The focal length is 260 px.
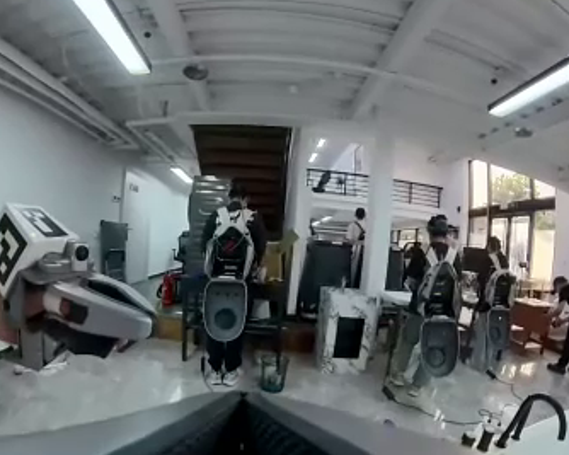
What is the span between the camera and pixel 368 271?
9.336 ft

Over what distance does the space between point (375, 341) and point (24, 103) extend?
4.588 meters

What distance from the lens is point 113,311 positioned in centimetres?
18.9

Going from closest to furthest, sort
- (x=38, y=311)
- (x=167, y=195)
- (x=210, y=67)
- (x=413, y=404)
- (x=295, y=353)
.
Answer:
(x=38, y=311) < (x=413, y=404) < (x=210, y=67) < (x=295, y=353) < (x=167, y=195)

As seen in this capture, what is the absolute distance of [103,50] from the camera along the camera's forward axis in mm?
1825

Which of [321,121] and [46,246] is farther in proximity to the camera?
[321,121]

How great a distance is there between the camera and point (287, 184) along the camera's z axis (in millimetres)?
3963

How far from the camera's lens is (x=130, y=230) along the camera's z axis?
4038mm

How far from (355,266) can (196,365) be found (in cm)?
227.2

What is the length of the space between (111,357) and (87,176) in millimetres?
2370

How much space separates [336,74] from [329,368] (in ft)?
9.420

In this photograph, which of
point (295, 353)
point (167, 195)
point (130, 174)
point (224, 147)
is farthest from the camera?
point (167, 195)

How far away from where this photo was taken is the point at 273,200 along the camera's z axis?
4.299 metres

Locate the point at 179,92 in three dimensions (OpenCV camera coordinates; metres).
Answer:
(-1.137, -1.577, 2.690)

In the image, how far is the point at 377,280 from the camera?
283.2 cm

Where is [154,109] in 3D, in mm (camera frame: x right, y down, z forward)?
(-1583, -1542, 2927)

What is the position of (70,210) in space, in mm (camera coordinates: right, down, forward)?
(-2566, -301, 2520)

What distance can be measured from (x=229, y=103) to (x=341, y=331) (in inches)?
110.76

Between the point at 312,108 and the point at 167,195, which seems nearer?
the point at 312,108

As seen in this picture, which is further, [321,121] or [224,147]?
[224,147]

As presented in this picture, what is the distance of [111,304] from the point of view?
19.4 cm

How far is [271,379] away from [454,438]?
1490 mm

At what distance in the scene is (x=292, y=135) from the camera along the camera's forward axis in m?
3.415
